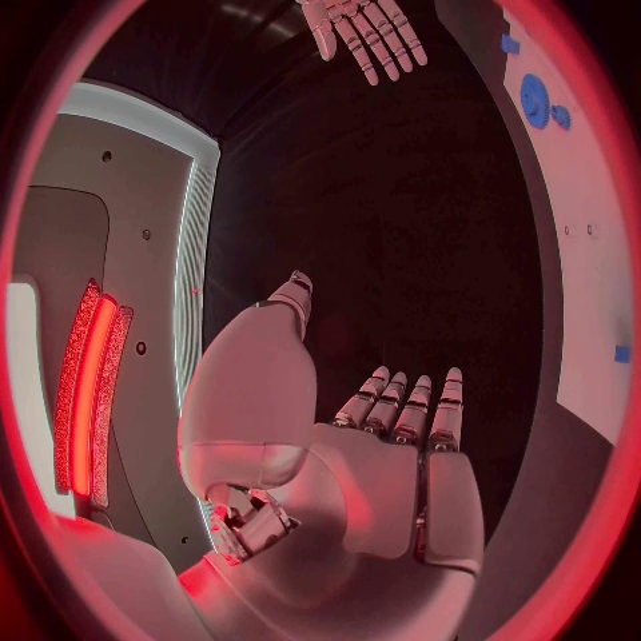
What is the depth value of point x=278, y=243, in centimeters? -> 78.8
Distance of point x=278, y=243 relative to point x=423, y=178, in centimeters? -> 63.0
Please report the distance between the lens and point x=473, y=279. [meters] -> 0.404
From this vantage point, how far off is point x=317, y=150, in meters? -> 0.702
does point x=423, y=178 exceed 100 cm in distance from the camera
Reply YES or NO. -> NO
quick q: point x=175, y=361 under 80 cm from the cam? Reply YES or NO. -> NO
